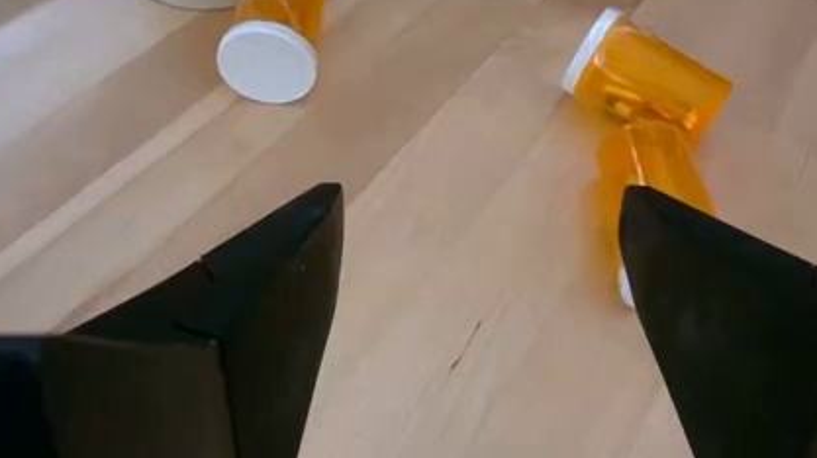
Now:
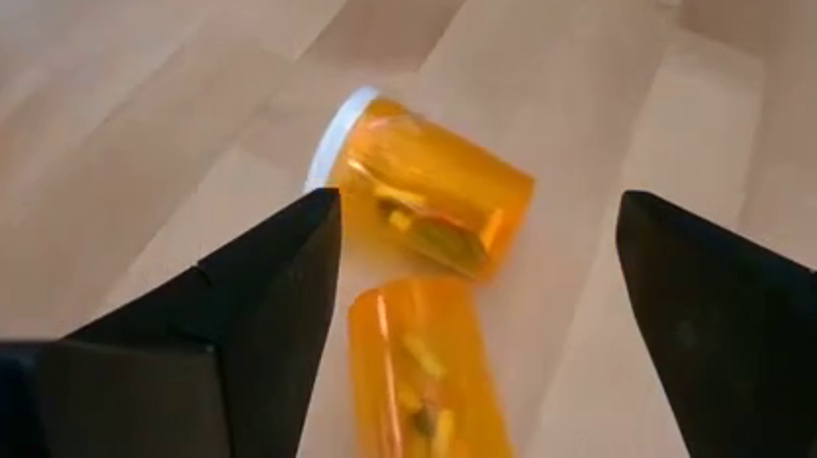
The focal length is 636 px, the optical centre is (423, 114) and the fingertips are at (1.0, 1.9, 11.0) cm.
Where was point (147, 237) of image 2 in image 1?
[442, 101]
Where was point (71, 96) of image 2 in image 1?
[382, 8]
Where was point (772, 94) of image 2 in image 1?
out of view
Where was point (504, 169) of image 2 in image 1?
[709, 74]
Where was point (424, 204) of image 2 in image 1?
[640, 100]
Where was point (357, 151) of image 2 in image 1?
[601, 54]
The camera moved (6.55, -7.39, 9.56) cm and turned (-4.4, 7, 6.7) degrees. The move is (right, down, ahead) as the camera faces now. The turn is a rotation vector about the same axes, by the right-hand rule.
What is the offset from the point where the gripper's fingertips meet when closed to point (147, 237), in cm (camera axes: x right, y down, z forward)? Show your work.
Match in image 1: (442, 101)
Lens distortion: small
With the camera's turn undone = (442, 101) rotated by (4.4, -7, -6.7) degrees = (360, 54)
Parallax in x = 360 − 147 = 213 px
Pixels from centre = 360 − 423 = -63 px
Depth = (focal length × move right − pixels from centre × move ahead) ÷ parallax = (636 × 6.55 − (-63) × 9.56) ÷ 213 = (4165.8 − (-602.28)) ÷ 213 = 4768.08 ÷ 213 = 22.4 cm
Right of the camera = (x − centre x) × depth ÷ focal length = (147 − 423) × 22.4 ÷ 636 = -9.7 cm
Down from the camera = (y − centre y) × depth ÷ focal length = (237 − 114) × 22.4 ÷ 636 = 4.3 cm
Offset = (right, down, depth) − fingertips = (-9.7, 4.3, 22.4) − (1.0, 1.9, 11.0) = (-10.7, 2.4, 11.4) cm
If I closed now, would that point be between the fingertips? no
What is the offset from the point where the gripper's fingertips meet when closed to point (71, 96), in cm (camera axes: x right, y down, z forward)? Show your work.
Match in image 1: (382, 8)
Lens distortion: small
With the camera's turn undone = (382, 8) rotated by (4.4, -7, -6.7) degrees = (286, -35)
Parallax in x = 286 − 71 = 215 px
Pixels from centre = 286 − 423 = -137 px
Depth = (focal length × move right − pixels from centre × move ahead) ÷ parallax = (636 × 6.55 − (-137) × 9.56) ÷ 215 = (4165.8 − (-1309.72)) ÷ 215 = 5475.52 ÷ 215 = 25.5 cm
Right of the camera = (x − centre x) × depth ÷ focal length = (71 − 423) × 25.5 ÷ 636 = -14.1 cm
Down from the camera = (y − centre y) × depth ÷ focal length = (96 − 114) × 25.5 ÷ 636 = -0.7 cm
Offset = (right, down, depth) − fingertips = (-14.1, -0.7, 25.5) − (1.0, 1.9, 11.0) = (-15.1, -2.6, 14.5) cm
If I closed now, would that point be between the fingertips? no
